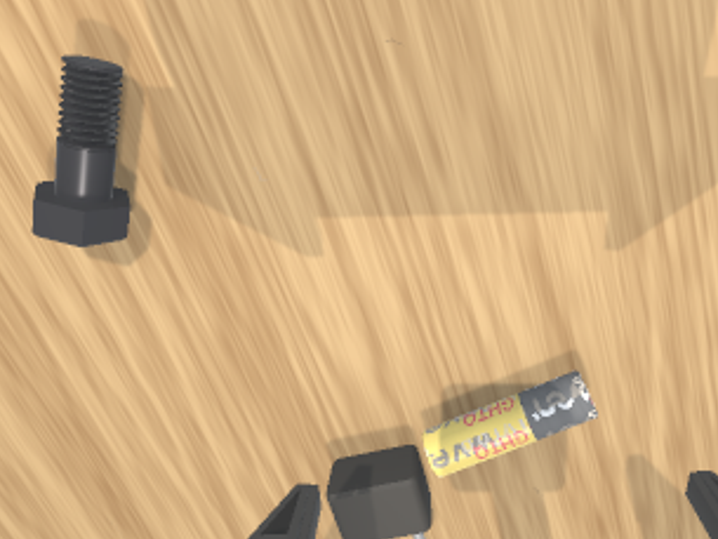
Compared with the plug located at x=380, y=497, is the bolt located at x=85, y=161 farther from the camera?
nope
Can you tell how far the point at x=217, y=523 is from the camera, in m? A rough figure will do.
0.25 meters
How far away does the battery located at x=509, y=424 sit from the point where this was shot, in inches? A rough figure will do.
8 inches
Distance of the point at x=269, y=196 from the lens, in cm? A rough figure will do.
19 centimeters
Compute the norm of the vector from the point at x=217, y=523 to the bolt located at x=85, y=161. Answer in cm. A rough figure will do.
16 centimeters
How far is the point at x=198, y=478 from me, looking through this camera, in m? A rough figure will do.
0.24 meters
